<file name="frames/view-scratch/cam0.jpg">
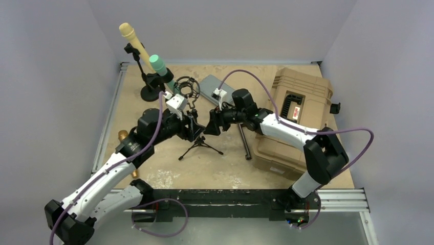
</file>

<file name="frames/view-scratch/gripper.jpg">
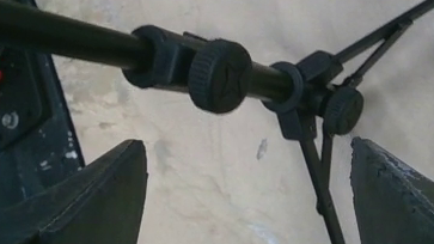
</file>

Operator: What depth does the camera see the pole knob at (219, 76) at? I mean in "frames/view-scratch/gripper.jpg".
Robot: 0.15 metres
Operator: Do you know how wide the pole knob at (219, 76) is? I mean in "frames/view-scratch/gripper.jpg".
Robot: 0.02 metres
